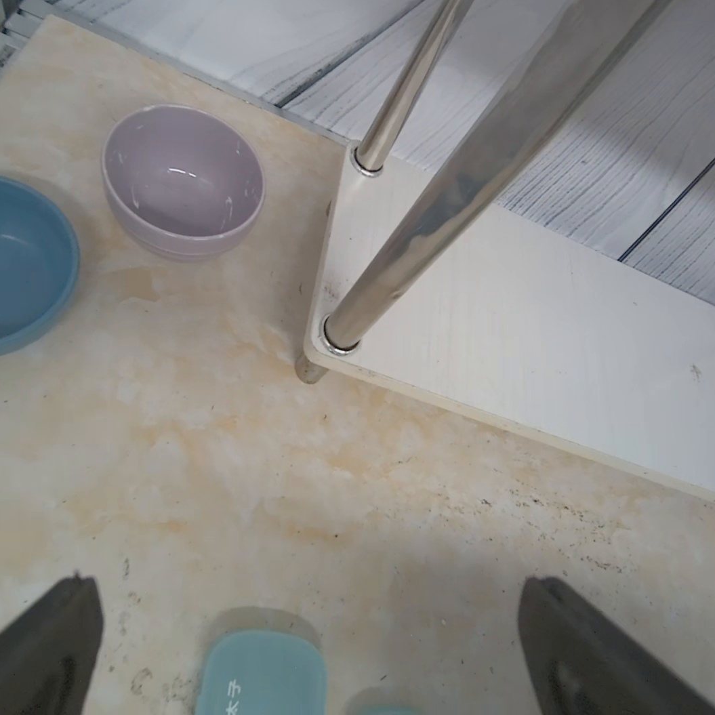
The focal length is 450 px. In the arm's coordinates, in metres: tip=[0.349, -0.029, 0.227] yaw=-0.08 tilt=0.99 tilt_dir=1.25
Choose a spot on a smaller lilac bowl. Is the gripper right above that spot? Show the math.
Smaller lilac bowl: pixel (183, 171)
Going straight down, the gripper lands at: (176, 586)
Error right in the picture ~ -0.031 m
Error up in the picture ~ 0.273 m
Picture right, in the arm's axes = (cos(yaw), sin(yaw)) = (cos(-0.08), sin(-0.08)) = (0.997, -0.080)
Picture up, in the arm's axes = (-sin(yaw), cos(yaw)) = (0.080, 0.997)
Move = error right * picture right + error up * picture up = -0.031 * (0.997, -0.080) + 0.273 * (0.080, 0.997) = (-0.009, 0.275) m
New position = tip + move = (0.349, -0.029) + (-0.009, 0.275) = (0.340, 0.246) m
Length of the move = sqrt((-0.009)**2 + 0.275**2) = 0.275 m
Lined up (within 0.02 m)? 0.275 >= 0.02, so no
